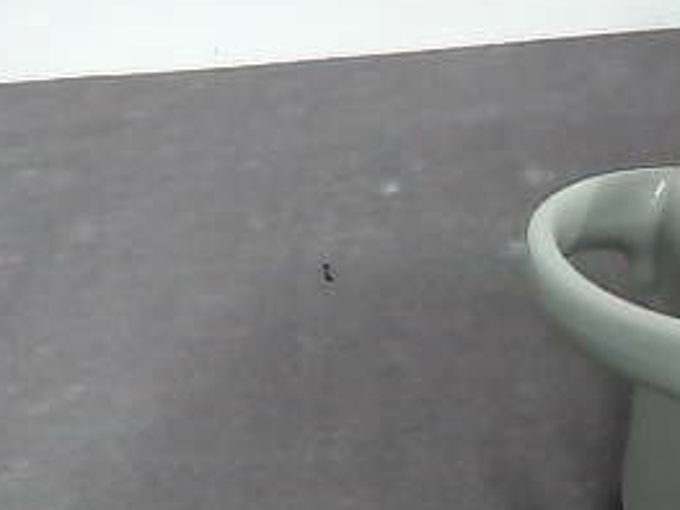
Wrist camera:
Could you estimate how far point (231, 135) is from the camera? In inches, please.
25.5 inches
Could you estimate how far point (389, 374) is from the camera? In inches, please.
16.3 inches
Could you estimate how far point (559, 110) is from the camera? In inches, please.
25.3 inches
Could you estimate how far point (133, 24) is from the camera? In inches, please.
28.7 inches
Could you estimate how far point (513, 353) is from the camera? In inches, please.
16.6 inches
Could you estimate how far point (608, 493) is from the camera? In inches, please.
13.7 inches
